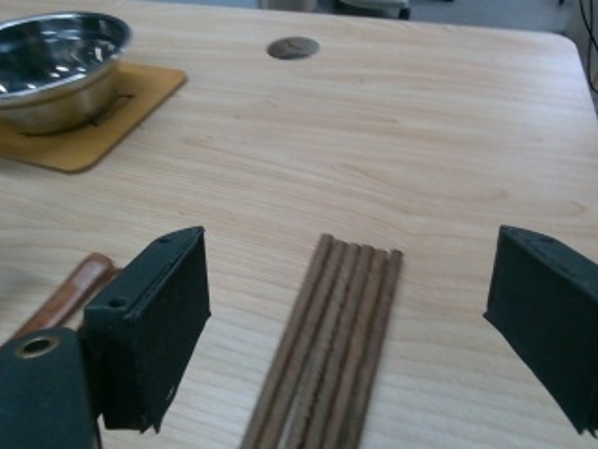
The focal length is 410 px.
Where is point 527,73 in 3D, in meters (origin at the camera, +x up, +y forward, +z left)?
(0.124, 0.324, -0.189)

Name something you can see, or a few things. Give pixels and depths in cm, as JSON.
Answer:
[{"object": "bowl", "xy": [36, 64], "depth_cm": 33.1}]

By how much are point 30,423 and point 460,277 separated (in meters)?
0.186

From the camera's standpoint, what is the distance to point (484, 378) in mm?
164

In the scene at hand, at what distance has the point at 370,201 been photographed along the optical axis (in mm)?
238

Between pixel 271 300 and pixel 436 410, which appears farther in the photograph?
pixel 271 300

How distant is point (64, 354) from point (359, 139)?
0.244 m

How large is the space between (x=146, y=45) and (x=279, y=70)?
0.148 m

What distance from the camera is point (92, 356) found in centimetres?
6.5

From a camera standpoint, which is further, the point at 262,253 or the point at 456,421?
the point at 262,253

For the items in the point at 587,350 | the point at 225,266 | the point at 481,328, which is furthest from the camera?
the point at 225,266

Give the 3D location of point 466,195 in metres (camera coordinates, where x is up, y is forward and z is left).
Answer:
(0.017, 0.236, -0.099)

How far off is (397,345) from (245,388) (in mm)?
67

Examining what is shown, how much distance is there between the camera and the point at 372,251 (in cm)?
20.4

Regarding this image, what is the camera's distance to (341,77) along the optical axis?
1.108ft

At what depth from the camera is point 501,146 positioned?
263 mm

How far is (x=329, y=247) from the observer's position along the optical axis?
20.9cm

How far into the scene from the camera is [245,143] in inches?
11.14
